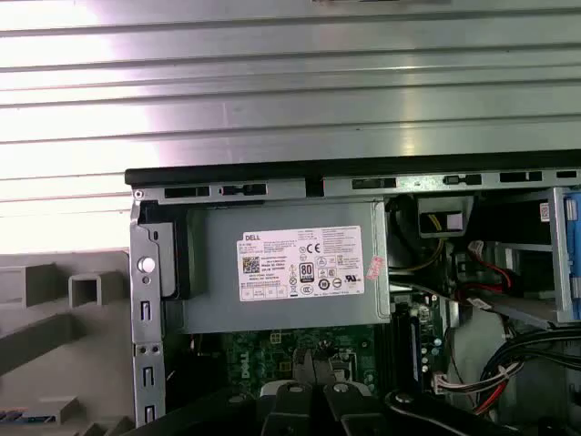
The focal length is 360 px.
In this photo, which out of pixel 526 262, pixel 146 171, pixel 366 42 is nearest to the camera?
pixel 146 171

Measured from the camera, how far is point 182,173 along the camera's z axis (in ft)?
0.703

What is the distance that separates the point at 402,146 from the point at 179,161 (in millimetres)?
239

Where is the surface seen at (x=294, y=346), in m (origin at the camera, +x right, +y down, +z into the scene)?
(0.004, 0.129, 0.360)

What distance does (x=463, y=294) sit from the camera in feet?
1.115

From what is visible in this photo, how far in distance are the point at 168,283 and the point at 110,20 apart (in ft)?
1.082

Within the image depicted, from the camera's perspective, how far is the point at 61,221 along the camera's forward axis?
376 mm

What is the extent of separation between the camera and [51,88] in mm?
383

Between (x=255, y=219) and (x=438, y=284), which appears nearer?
(x=255, y=219)

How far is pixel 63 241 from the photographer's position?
375 millimetres

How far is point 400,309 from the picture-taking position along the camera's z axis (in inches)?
14.08

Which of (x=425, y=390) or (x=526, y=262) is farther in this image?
(x=425, y=390)

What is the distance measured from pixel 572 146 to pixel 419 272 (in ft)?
0.726

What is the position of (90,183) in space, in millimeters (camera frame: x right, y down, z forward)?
(-211, -36, 378)

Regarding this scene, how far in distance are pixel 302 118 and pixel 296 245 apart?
0.670 feet

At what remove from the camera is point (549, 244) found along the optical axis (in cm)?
23.8

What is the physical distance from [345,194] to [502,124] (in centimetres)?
27.8

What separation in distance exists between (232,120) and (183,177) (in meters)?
0.189

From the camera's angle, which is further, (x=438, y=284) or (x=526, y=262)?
(x=438, y=284)

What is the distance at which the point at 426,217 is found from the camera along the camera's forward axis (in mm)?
231

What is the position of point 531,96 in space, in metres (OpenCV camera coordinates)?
(0.264, -0.133, 0.394)

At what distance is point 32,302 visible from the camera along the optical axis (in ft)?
1.103

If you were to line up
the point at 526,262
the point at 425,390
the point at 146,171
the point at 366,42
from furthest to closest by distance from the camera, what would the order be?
the point at 366,42, the point at 425,390, the point at 526,262, the point at 146,171
